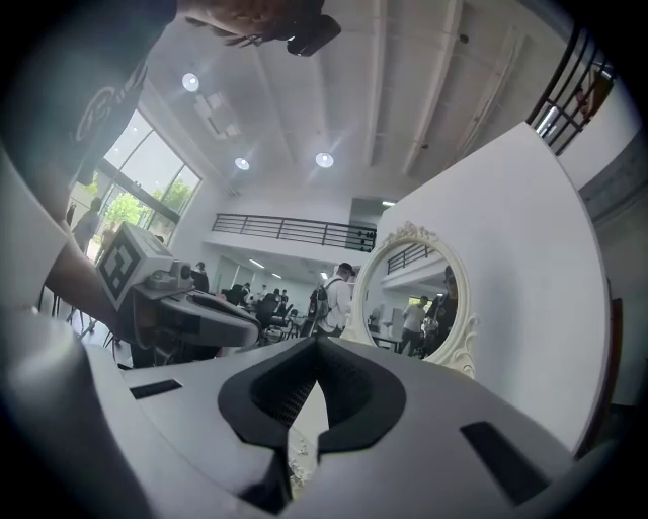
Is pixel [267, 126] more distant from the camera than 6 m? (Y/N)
N.
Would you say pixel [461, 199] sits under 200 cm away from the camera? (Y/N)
Y.
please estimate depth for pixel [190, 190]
424.2 cm.
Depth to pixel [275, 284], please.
558.7 cm.
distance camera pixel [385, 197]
450.2 cm.
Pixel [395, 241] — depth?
76.0 cm.
